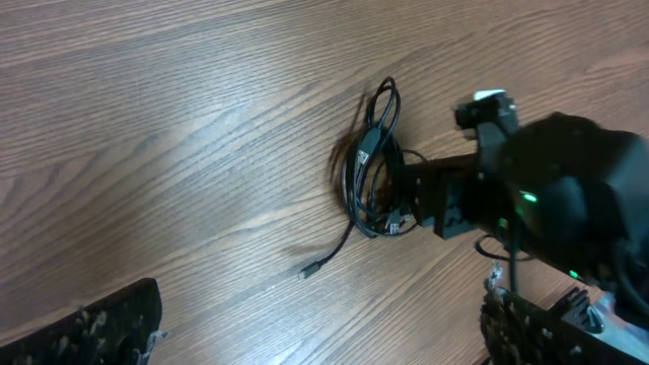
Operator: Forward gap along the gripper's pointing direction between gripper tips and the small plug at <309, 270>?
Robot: 24.0 cm.
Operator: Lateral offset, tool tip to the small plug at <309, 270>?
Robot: Left by 1.9 cm.
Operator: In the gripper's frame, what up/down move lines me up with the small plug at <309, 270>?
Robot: Down by 19.6 cm.
